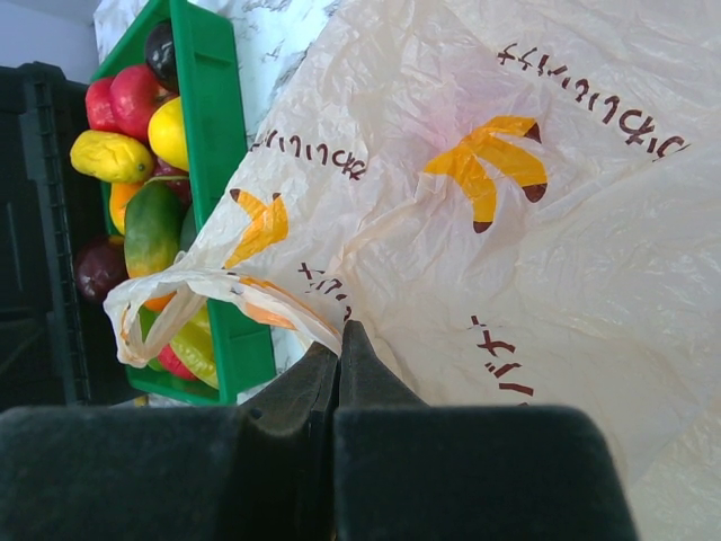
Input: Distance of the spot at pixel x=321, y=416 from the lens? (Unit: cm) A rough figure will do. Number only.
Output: 7
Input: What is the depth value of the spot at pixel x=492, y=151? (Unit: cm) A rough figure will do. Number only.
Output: 22
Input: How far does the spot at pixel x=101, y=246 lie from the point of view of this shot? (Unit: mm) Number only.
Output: 467
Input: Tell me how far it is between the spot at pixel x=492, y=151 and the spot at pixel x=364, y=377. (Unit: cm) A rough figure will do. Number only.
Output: 16
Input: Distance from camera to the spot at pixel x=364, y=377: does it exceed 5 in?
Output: No.
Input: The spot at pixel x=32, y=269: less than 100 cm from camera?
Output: Yes.
